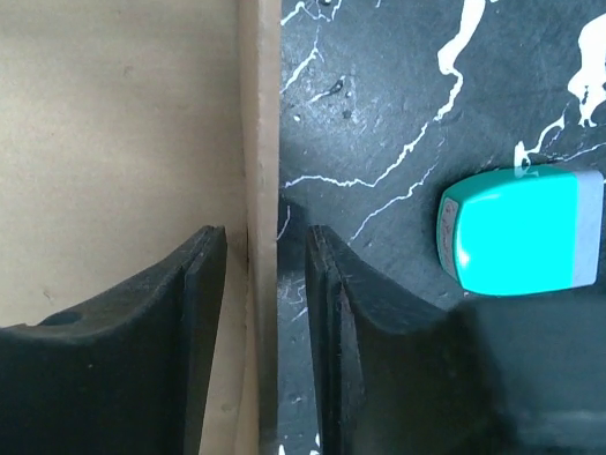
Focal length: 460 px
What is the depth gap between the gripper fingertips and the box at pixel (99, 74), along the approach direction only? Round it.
4 cm
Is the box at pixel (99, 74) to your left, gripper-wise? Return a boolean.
true
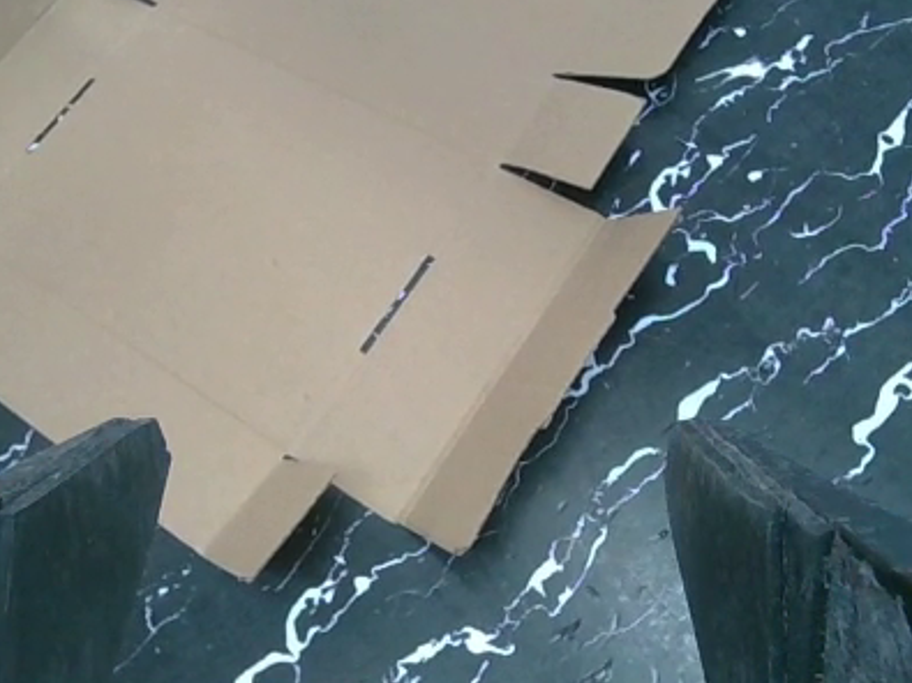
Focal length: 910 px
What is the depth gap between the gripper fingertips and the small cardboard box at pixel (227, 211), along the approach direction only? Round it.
28 cm
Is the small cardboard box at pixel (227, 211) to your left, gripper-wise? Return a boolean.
true
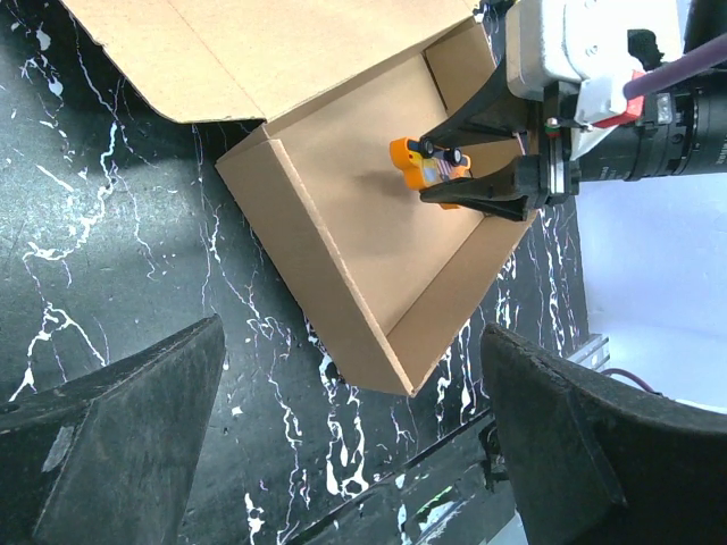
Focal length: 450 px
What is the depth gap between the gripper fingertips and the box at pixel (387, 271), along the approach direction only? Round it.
16 cm
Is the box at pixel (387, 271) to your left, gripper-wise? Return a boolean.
false
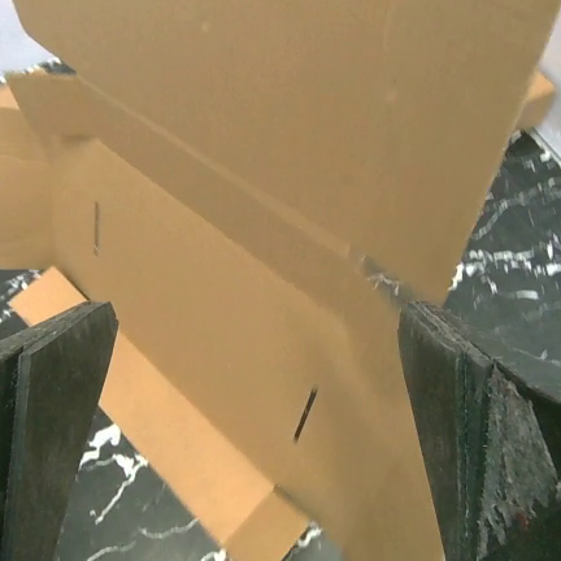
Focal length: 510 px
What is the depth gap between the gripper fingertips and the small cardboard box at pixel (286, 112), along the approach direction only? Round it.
11 cm
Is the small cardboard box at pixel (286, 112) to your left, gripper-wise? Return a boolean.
false
